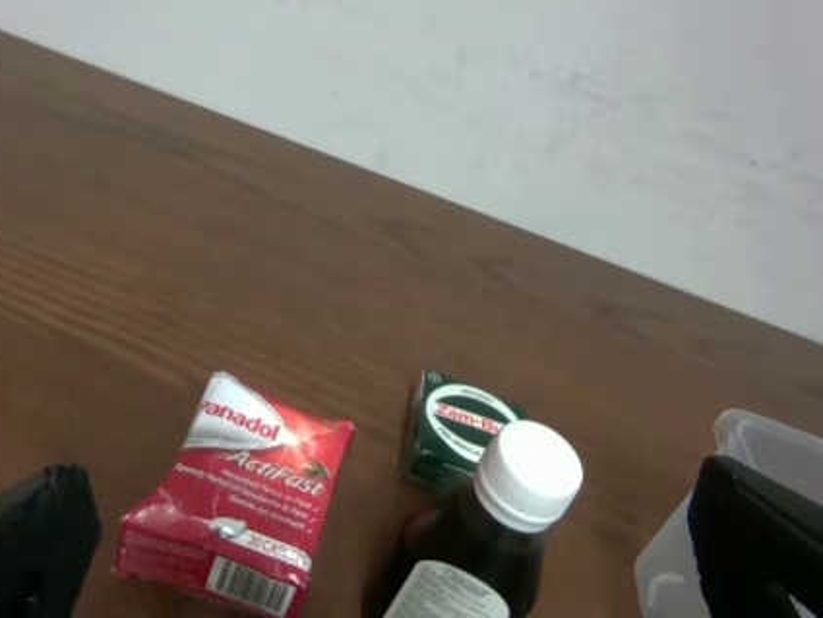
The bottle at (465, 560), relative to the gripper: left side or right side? right
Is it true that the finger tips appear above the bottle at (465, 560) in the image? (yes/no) yes
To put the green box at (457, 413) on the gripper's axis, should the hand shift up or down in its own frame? down
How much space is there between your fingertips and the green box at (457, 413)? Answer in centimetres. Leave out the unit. 24.7
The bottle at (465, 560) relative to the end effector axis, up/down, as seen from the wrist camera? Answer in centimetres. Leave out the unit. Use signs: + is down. 10.4
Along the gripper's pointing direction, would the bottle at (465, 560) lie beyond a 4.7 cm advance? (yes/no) yes
